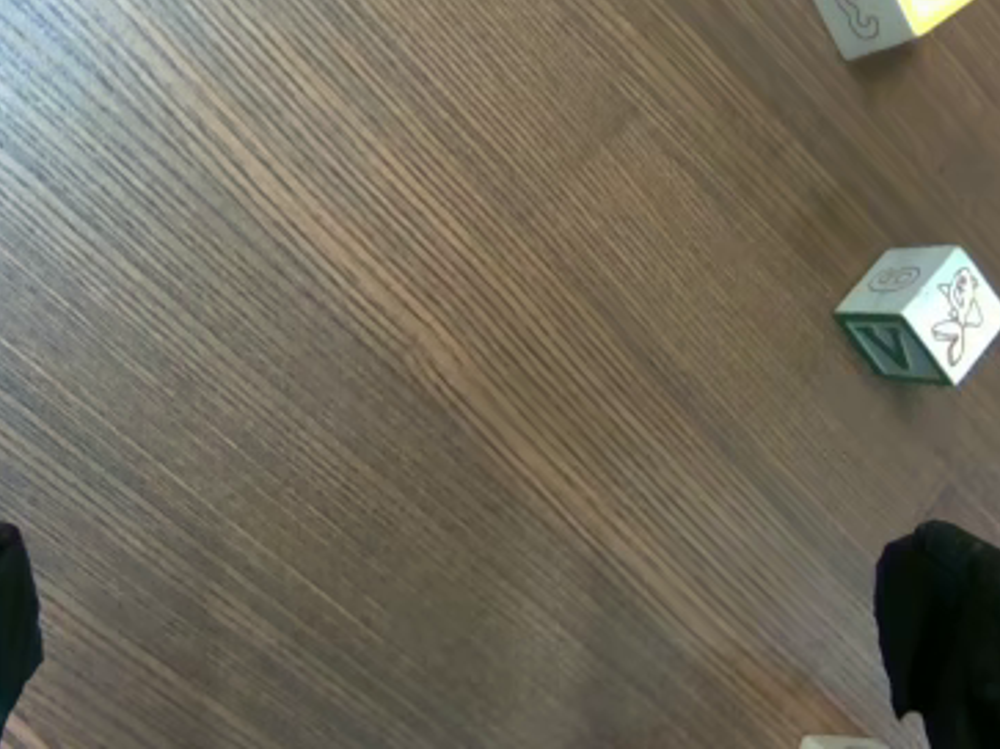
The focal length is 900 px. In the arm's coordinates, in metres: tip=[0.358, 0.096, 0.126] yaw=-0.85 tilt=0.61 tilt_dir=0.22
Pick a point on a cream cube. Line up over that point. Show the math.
Cream cube: pixel (921, 312)
Spot straight below the gripper: (293, 423)
Gap right in the picture ≈ 0.174 m
Gap up in the picture ≈ 0.030 m
Picture right, in the arm's axes = (cos(yaw), sin(yaw)) = (cos(-0.85), sin(-0.85)) = (0.660, -0.751)
Picture up, in the arm's axes = (-sin(yaw), cos(yaw)) = (0.751, 0.660)
Move = gap right × picture right + gap up × picture up = 0.174 × (0.660, -0.751) + 0.030 × (0.751, 0.660) = (0.137, -0.111) m
Target = tip + move = (0.358, 0.096) + (0.137, -0.111) = (0.495, -0.015) m
Distance to move = √(0.137² + (-0.111)²) = 0.176 m
Lined up before the move (within 0.02 m)? 0.176 ≥ 0.02, so no
